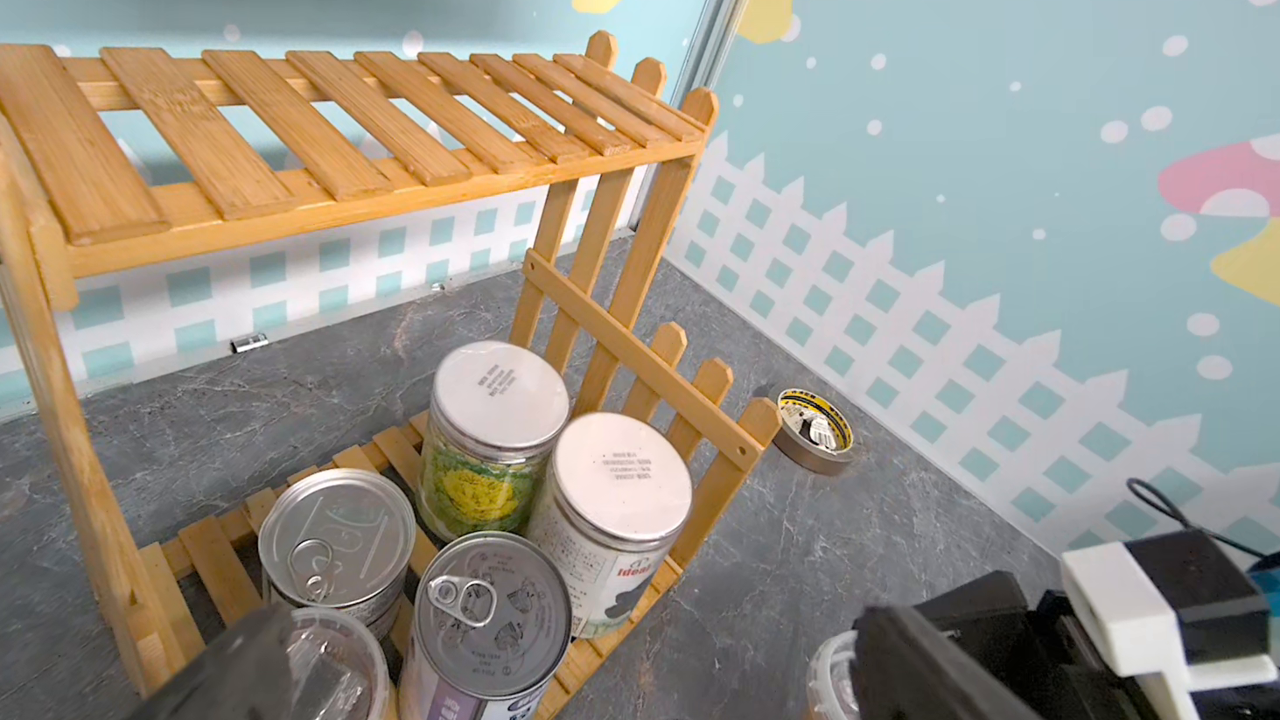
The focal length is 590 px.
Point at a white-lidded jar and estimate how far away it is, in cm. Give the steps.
Location: (497, 393)
Endpoints: (426, 433), (550, 453)
Span in pixels = sqrt((550 - 426)^2 + (453 - 433)^2) = 126 px
Actual span ≈ 7.4 cm
Distance from the camera = focal length * actual span / span in pixels = 590 * 7.4 / 126 = 34.7 cm
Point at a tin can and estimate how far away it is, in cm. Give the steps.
Location: (491, 616)
Endpoints: (409, 641), (557, 668)
Span in pixels = sqrt((557 - 409)^2 + (668 - 641)^2) = 150 px
Actual span ≈ 6.6 cm
Distance from the camera = focal length * actual span / span in pixels = 590 * 6.6 / 150 = 26.0 cm
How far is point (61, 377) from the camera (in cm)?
14.0
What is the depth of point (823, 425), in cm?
59.9
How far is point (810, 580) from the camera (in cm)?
46.7
